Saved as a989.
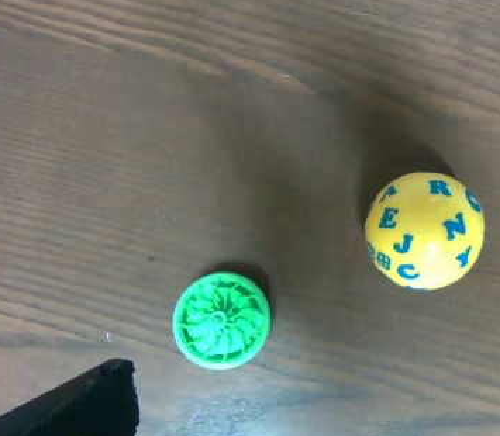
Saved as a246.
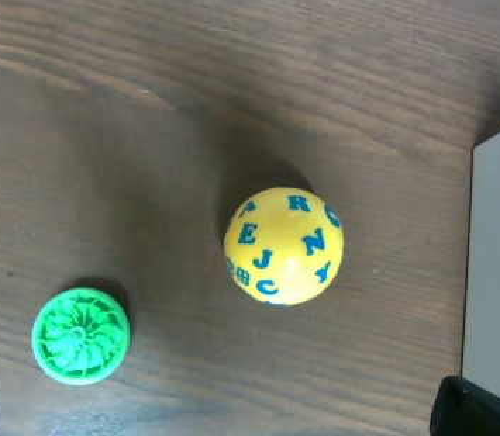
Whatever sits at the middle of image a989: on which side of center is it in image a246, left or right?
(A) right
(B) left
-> B
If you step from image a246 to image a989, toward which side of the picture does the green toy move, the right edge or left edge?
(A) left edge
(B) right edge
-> B
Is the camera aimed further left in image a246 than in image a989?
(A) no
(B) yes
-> A
